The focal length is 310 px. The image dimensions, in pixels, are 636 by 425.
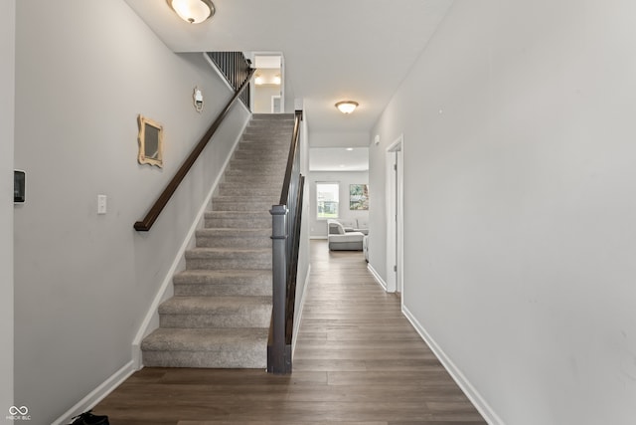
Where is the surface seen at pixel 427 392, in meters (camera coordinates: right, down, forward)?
(0.69, 1.14, 1.98)

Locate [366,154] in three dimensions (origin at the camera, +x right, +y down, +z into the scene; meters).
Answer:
(1.35, -1.61, 8.77)

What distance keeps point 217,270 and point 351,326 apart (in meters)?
1.42

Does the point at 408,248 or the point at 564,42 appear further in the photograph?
the point at 408,248

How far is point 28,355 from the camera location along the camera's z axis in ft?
4.81

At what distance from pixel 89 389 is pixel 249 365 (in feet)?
3.14

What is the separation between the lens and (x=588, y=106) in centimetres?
109

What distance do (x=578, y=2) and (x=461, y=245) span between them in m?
1.35

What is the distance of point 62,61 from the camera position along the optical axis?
64.1 inches

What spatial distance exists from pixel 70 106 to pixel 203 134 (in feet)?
6.16

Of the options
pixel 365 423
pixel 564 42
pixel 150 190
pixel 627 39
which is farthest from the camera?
pixel 150 190

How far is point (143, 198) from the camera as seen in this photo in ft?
7.77

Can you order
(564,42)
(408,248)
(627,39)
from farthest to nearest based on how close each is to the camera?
(408,248) > (564,42) > (627,39)

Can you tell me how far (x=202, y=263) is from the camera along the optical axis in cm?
304

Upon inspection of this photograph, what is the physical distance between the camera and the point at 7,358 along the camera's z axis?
92 cm

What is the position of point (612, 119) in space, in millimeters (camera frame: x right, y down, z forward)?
(941, -295, 1002)

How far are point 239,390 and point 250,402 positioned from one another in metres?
0.16

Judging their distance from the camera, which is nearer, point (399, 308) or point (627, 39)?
point (627, 39)

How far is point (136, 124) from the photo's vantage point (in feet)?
7.45

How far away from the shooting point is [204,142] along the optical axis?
3.25 metres

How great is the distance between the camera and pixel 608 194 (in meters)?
1.02

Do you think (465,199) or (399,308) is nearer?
(465,199)

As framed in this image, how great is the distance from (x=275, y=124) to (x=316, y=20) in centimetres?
372
